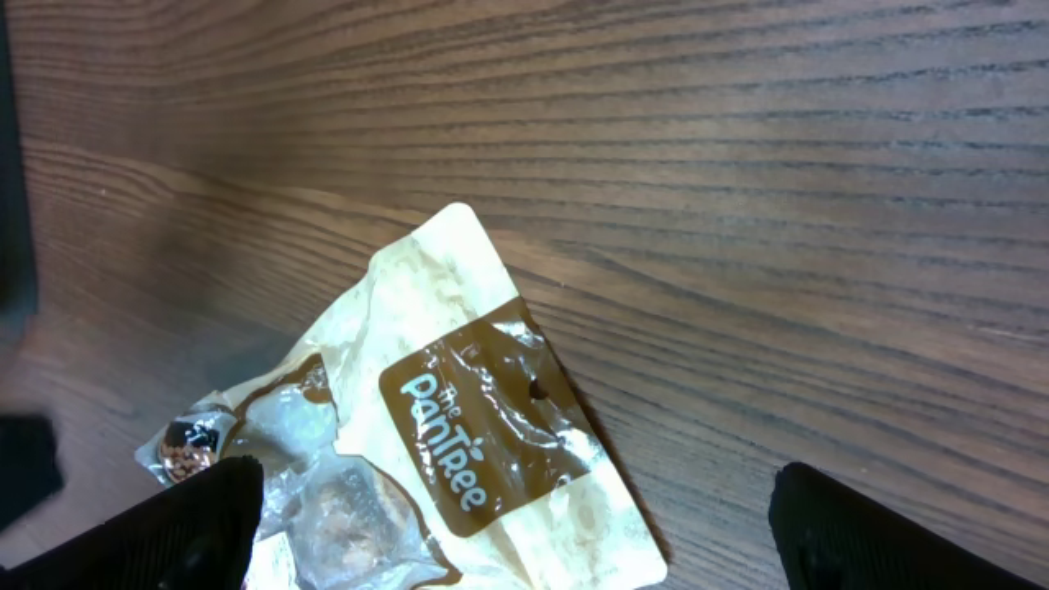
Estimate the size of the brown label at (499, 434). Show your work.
True size ≈ 7.1 cm
Opposite edges: (446, 336), (535, 500)
Size in the image = sqrt((535 - 446)^2 + (500 - 336)^2) = 187 px
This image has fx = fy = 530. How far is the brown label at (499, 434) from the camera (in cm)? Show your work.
Depth = focal length * true size / size in the image = 530 * 7.1 / 187 = 20.1 cm
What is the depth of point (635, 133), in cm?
16.9
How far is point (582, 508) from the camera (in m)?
0.19
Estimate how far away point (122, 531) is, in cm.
6.5
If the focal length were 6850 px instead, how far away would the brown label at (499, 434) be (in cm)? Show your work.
Depth = focal length * true size / size in the image = 6850 * 7.1 / 187 = 260.1 cm
